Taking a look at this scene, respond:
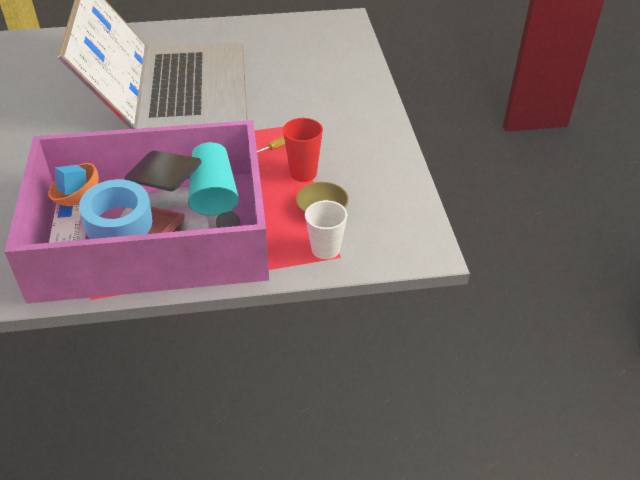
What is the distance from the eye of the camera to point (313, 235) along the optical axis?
123.7 centimetres

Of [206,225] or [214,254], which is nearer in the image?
[214,254]

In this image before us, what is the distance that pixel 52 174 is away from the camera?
1.379 m

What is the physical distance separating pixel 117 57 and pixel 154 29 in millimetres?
292

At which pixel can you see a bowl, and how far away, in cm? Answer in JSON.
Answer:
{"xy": [321, 194], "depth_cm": 138.9}

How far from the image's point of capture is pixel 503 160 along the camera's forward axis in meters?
2.992

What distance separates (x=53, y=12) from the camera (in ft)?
12.774

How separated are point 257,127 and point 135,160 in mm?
292

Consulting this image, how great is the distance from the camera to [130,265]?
117.1 cm

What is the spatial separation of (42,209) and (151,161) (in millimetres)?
213

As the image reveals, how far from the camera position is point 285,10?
154.31 inches

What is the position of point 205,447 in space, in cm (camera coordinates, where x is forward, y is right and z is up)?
(205.1, -32.1, -58.2)

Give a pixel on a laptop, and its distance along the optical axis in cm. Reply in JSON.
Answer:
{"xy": [152, 72], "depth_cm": 169.0}

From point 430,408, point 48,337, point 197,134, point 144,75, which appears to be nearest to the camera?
point 197,134

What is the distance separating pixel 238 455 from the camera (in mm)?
2034

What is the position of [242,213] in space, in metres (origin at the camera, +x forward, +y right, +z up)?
(1.356, -0.144, 0.049)

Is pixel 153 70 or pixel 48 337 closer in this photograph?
pixel 153 70

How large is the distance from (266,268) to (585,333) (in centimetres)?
149.3

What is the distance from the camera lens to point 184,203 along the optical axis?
136.5cm
